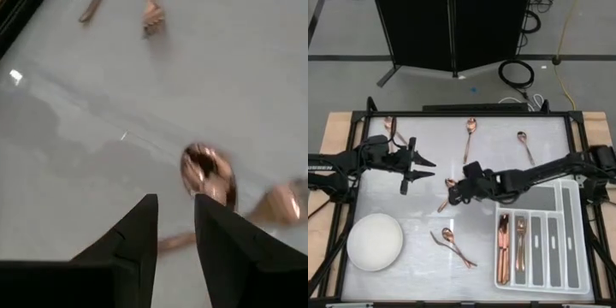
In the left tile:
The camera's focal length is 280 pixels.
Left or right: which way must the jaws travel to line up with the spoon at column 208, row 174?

right

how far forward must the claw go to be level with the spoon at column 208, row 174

7.7 cm

